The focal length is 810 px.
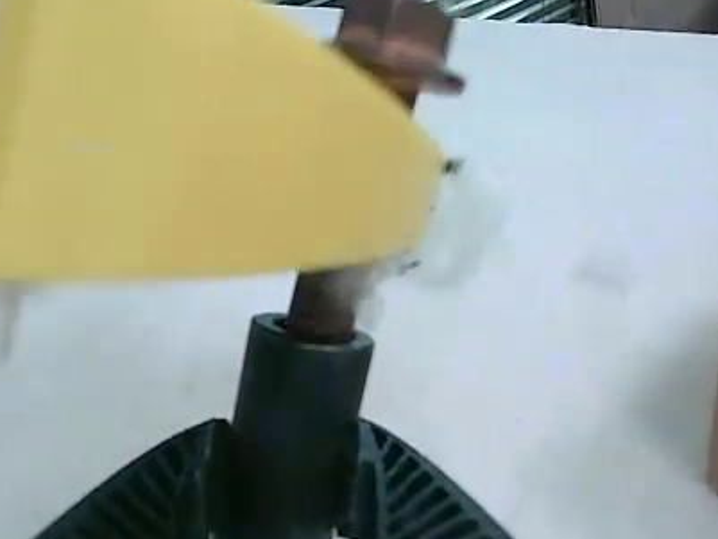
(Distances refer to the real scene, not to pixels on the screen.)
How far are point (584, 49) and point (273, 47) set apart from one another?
0.39 meters

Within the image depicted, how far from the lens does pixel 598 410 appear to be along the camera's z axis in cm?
20.0

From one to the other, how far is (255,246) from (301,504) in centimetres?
5.9

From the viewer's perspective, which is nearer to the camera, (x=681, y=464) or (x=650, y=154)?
(x=681, y=464)

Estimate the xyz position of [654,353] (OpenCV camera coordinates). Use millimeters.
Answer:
(77, 22, 216)

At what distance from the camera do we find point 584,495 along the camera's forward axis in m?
0.18

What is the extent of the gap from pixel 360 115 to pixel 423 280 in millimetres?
178

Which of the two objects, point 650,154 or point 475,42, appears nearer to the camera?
point 650,154

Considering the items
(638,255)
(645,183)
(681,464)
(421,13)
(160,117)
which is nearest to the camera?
(160,117)

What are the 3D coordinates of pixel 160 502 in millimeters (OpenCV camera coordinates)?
(-27, 31, 105)

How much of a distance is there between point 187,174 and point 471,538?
2.38 inches

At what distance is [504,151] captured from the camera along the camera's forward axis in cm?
33.6

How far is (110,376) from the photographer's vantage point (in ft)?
0.77

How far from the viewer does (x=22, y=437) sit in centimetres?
21.5

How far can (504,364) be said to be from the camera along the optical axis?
0.22 meters

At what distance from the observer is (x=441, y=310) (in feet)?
0.80

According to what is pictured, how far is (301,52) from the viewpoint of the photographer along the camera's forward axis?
7.3cm
